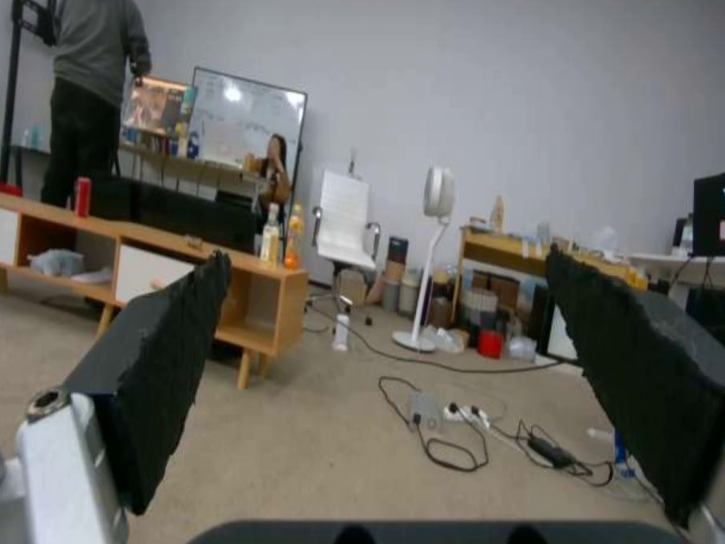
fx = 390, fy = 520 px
[request] Give me the direct distance from the point at (x=95, y=107) to the point at (x=465, y=486). In m, please. Answer in JSON.
[reply] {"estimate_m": 2.56}
[request] I'm wondering how far the point at (x=460, y=117) is from the point at (x=292, y=486). In m, please. Answer in JSON.
[reply] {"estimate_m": 3.96}
[request] I need the actual distance from the point at (x=363, y=92) to the point at (x=498, y=318), not the on-screen one. In m, please. Answer in JSON.
[reply] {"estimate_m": 2.45}
[request] distance camera the point at (x=498, y=318)
In m, please. Answer in JSON.
[reply] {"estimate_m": 3.58}
[request] Which is closer: the point at (x=292, y=486), the point at (x=277, y=387)? Answer in JSON.
[reply] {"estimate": "point at (x=292, y=486)"}
[request] Camera distance of the point at (x=465, y=486) in m? Answer in JSON.
[reply] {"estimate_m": 1.28}
[request] From the camera's point of view, is the point at (x=95, y=107) more than 4 metres away? Answer in JSON.
[reply] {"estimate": false}
